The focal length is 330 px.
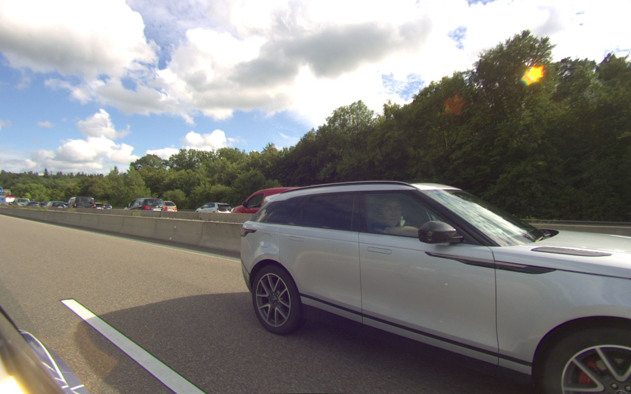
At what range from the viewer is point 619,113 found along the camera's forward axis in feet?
114

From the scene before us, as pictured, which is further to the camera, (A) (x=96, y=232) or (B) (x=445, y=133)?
(B) (x=445, y=133)

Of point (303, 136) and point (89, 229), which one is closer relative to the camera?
point (89, 229)

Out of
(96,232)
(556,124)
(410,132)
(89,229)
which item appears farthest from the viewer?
(410,132)

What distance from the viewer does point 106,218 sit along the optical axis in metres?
16.9

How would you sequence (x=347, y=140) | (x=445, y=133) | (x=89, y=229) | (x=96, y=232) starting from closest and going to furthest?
(x=96, y=232) < (x=89, y=229) < (x=445, y=133) < (x=347, y=140)

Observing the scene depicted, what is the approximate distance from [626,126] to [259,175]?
46.6 meters

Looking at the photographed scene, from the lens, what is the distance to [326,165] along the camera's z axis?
184 feet

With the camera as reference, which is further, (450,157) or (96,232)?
(450,157)

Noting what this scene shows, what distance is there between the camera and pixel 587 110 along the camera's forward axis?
34.1m

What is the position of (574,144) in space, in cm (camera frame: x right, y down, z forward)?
(2907, -553, 3604)

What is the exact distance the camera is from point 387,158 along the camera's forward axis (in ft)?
148

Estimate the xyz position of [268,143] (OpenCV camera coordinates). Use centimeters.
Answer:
(-933, -1107, 7204)

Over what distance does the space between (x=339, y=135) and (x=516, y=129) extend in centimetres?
2668

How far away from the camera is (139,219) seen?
14.1 m

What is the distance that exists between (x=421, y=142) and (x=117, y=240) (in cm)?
3784

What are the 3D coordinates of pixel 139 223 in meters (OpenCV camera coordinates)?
(-7.36, 1.15, 14.06)

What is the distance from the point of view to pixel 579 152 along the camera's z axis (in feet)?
109

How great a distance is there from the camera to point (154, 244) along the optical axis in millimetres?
11370

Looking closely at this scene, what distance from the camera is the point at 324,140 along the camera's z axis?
188 feet

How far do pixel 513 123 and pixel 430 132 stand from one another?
11.3 m

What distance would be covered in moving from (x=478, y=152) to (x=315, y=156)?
29473 millimetres

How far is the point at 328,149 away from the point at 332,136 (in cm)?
242
